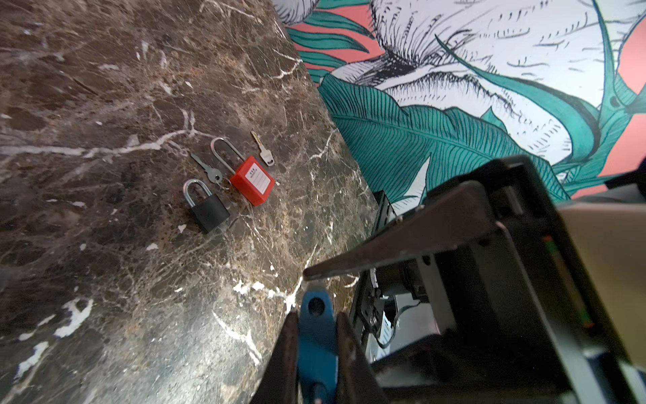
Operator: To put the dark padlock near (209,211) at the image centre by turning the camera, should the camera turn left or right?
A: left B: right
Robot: A: left
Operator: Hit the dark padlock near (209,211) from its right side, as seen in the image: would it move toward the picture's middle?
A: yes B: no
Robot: B: no
